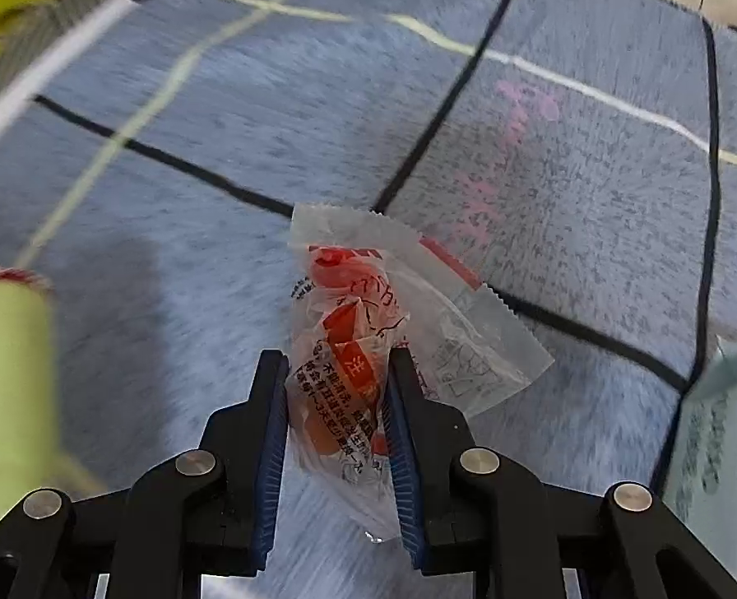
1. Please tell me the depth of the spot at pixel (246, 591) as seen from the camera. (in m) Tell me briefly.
Close to 0.168 meters.
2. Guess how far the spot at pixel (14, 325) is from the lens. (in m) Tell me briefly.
0.133 meters.
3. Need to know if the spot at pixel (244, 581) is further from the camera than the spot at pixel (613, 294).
No
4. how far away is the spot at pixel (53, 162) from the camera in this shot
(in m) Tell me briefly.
0.260 meters.
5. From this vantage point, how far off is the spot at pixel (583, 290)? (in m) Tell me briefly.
About 0.212 meters from the camera.
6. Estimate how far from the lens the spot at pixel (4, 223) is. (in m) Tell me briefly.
About 0.243 meters.
